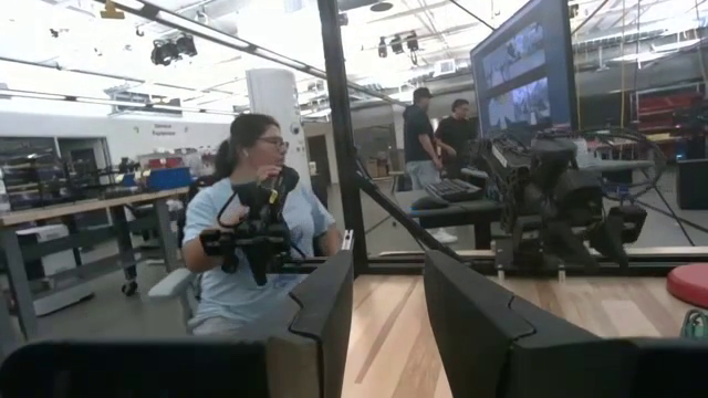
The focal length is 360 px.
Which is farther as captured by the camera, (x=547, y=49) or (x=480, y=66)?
(x=480, y=66)

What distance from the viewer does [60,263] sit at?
3324mm

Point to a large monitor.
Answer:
(527, 72)

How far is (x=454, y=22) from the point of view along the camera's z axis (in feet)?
16.532

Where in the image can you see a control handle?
[258, 226]

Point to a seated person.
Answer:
[230, 292]

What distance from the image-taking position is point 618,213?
20.46 inches

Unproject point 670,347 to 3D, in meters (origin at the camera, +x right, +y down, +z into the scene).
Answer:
(0.032, 0.015, 0.036)

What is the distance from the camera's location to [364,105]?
16.749ft

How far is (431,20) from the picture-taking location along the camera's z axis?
16.576 feet

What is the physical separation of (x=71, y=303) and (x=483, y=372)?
4.444 meters

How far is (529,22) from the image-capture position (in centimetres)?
110.3

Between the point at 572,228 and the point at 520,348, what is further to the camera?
the point at 572,228

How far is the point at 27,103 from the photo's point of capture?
438.7cm

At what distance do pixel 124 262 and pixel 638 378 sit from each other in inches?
155.98

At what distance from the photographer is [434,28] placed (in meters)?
5.138

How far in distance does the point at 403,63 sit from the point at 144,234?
402.6 cm

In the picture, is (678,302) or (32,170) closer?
(678,302)

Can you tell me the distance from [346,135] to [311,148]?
4.113 metres

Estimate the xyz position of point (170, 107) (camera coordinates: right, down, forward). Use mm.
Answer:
(-2596, -1320, 5058)
